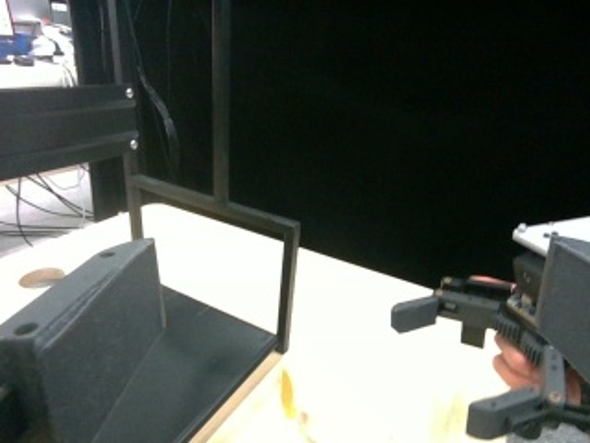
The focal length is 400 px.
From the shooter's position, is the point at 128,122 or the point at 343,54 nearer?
the point at 128,122

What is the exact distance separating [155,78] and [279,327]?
4.035ft

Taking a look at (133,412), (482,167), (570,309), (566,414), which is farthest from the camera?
(482,167)

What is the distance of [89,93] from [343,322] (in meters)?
0.33

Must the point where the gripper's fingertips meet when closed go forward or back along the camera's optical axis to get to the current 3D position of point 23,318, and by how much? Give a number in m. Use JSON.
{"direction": "back", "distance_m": 0.047}

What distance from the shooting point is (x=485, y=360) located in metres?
0.39

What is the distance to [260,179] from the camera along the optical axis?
1.29 meters

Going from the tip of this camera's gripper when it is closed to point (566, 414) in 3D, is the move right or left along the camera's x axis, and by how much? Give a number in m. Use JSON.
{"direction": "right", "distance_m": 0.121}

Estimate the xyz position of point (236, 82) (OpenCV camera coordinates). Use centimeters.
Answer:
(-17.5, -42.4, 123.1)

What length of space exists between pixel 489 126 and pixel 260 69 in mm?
653

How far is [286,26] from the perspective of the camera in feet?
3.63

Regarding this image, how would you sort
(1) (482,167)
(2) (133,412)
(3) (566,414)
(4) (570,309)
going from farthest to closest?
1. (1) (482,167)
2. (2) (133,412)
3. (3) (566,414)
4. (4) (570,309)

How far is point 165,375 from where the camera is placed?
337 mm

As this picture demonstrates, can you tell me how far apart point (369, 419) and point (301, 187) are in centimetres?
93.5

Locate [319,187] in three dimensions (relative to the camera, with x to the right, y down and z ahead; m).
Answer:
(0.075, -0.101, 1.185)

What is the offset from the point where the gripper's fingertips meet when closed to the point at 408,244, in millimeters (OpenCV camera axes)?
(299, 56, 980)

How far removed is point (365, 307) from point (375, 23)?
0.80 metres

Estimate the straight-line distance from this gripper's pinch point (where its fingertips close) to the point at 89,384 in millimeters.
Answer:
69

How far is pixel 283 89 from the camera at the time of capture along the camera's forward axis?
3.801 feet

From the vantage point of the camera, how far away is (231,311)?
42.5cm

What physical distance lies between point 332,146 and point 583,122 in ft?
1.96

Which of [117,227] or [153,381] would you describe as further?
[117,227]

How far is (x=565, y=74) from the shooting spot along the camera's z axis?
2.673ft

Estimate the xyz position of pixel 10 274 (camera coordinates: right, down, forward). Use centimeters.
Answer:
(-33.4, 6.2, 48.7)

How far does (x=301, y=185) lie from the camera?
3.995 ft

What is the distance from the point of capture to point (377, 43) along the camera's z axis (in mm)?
998

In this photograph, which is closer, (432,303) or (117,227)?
(432,303)
